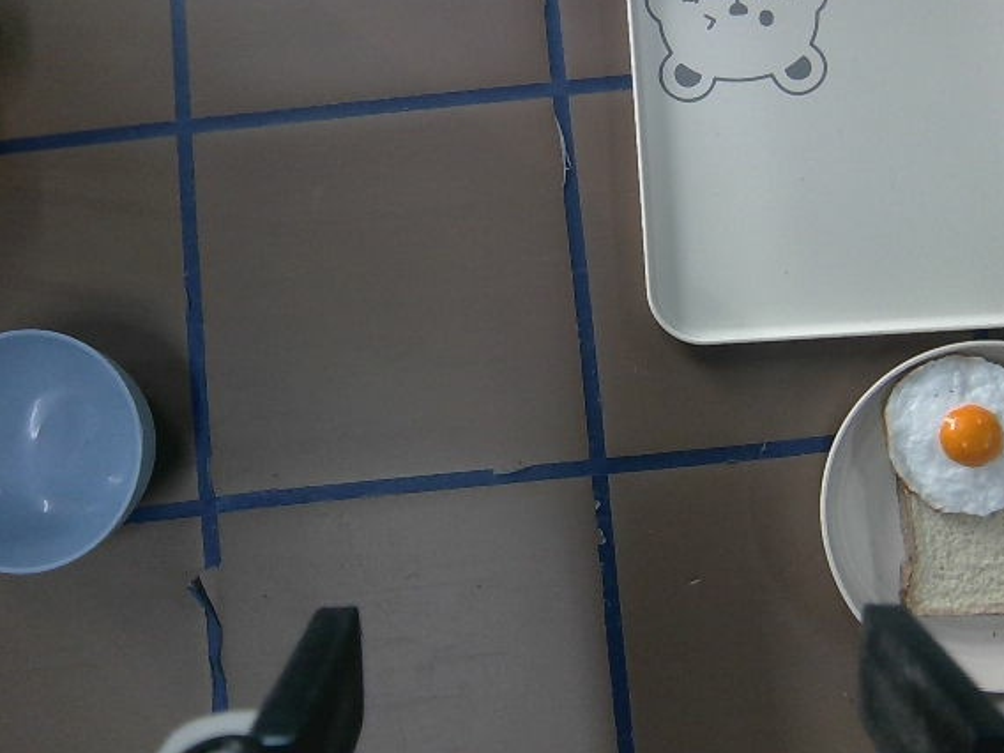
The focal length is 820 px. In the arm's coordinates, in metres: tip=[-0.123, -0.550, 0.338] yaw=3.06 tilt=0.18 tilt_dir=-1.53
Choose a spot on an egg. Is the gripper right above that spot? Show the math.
Egg: at (965, 426)
Spot straight below the gripper: (574, 466)
Gap right in the image ≈ 0.220 m
Gap up in the image ≈ 0.023 m
Image right, in the arm's axes = (cos(yaw), sin(yaw)) = (cos(3.06), sin(3.06)) = (-0.997, 0.082)
Image up, in the arm's axes = (-sin(yaw), cos(yaw)) = (-0.082, -0.997)
Move = gap right × image right + gap up × image up = 0.220 × (-0.997, 0.082) + 0.023 × (-0.082, -0.997) = (-0.221, -0.005) m
New position = tip + move = (-0.123, -0.550) + (-0.221, -0.005) = (-0.344, -0.555) m
Length of the move = √((-0.221)² + (-0.005)²) = 0.221 m
Lined up (within 0.02 m)? 0.221 ≥ 0.02, so no
